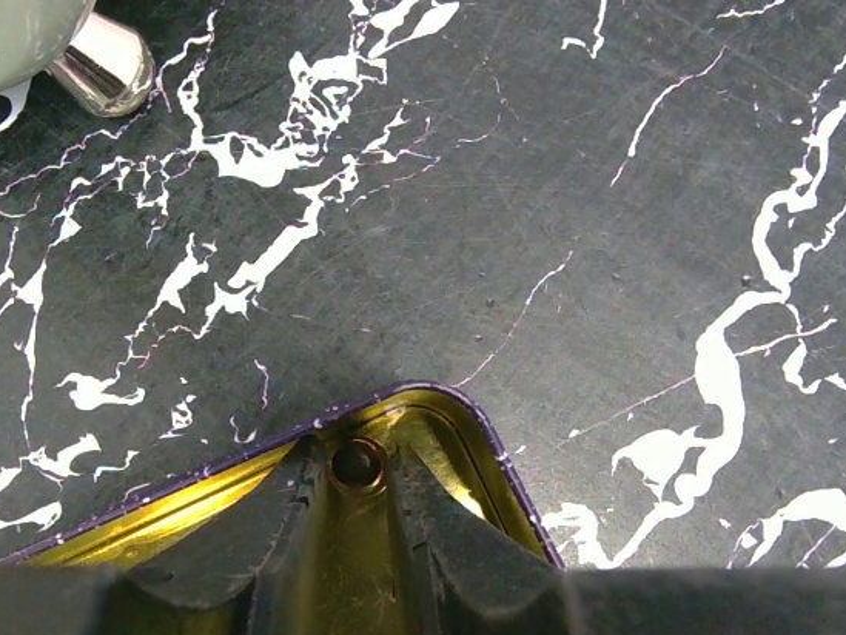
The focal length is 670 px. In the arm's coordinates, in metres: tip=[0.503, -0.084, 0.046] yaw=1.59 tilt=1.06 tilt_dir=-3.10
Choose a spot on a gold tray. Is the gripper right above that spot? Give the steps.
Gold tray: at (470, 447)
Going straight down, the gripper lands at: (356, 460)
Error right in the picture ≈ 0.028 m
Error up in the picture ≈ 0.003 m
Picture right, in the arm's axes = (cos(yaw), sin(yaw)) = (cos(1.59), sin(1.59)) = (-0.019, 1.000)
Picture up, in the arm's axes = (-sin(yaw), cos(yaw)) = (-1.000, -0.019)
Move = error right * picture right + error up * picture up = 0.028 * (-0.019, 1.000) + 0.003 * (-1.000, -0.019) = (-0.004, 0.028) m
New position = tip + move = (0.503, -0.084) + (-0.004, 0.028) = (0.499, -0.056) m
Length of the move = sqrt((-0.004)^2 + 0.028^2) = 0.028 m
Lined up (within 0.02 m)? 0.028 >= 0.02, so no
